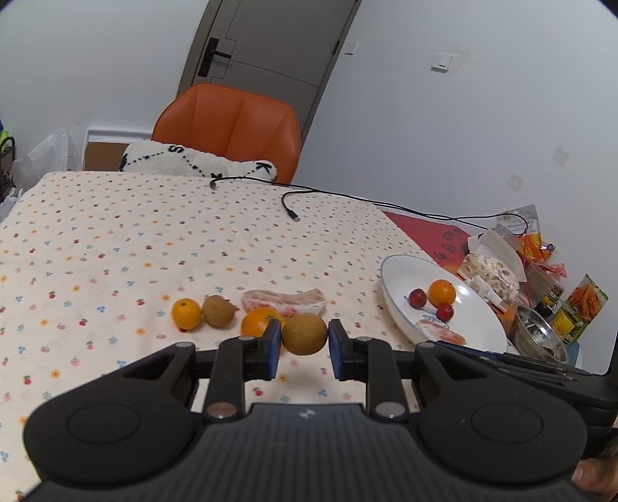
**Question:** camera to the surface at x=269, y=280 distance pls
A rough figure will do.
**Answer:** Approximately 31 centimetres

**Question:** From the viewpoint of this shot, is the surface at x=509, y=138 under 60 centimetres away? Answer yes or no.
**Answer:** No

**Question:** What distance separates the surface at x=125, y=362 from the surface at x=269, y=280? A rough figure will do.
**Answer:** Approximately 18 centimetres

